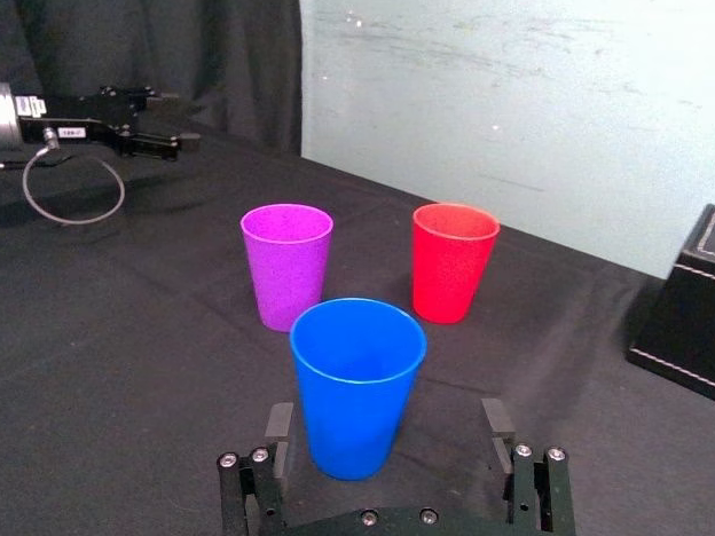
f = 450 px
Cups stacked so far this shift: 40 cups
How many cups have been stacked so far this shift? 40 cups
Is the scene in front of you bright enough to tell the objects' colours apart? Yes, it's well lit
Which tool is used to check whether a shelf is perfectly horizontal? A spirit level
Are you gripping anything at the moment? No, your jaws are open, with the blue cup standing between them.
Between the spot at pixel 700,101 and the purple cup @ 288,265, which is at greater depth? Use a full sentence. Between the spot at pixel 700,101 and the purple cup @ 288,265, the more distant from the lens is the spot at pixel 700,101.
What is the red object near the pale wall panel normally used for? Holding drinks
